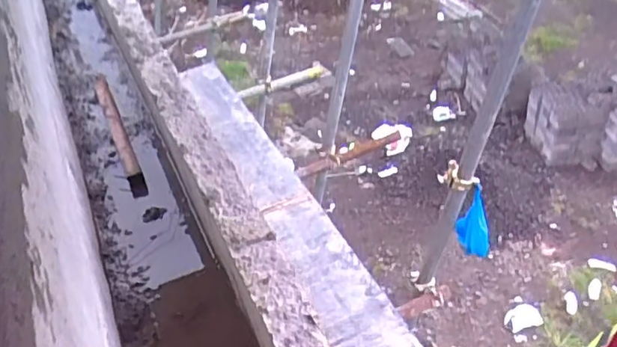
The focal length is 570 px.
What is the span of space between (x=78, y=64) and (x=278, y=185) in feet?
2.66

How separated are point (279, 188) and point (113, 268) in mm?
869

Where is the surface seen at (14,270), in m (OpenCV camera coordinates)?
(-0.268, 0.088, 0.515)

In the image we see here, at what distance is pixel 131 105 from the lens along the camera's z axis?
1.73 m

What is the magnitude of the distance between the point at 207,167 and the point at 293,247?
0.77 m

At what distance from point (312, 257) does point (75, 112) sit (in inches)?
34.22

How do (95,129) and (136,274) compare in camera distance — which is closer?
(136,274)

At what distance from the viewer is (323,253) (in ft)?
6.09

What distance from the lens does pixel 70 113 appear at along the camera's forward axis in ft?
5.67

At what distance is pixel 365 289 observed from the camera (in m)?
1.75

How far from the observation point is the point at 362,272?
1803 millimetres

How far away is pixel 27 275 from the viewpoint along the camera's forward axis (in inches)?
21.60

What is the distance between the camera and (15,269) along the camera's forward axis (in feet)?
1.69

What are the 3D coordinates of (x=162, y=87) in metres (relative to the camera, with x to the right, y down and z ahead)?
(-0.357, -0.211, 1.381)

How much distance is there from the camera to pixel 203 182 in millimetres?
1154

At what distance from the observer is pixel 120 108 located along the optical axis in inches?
68.67

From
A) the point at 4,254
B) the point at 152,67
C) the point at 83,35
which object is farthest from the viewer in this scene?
the point at 83,35

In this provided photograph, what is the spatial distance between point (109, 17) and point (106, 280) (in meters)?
1.09

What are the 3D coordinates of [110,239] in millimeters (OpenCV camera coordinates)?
(-495, 166, 1415)

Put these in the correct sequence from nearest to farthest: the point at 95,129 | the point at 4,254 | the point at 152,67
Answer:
the point at 4,254 → the point at 152,67 → the point at 95,129

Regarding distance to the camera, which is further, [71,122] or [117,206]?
[71,122]

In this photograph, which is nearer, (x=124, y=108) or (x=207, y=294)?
(x=207, y=294)

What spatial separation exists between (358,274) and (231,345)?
2.200ft
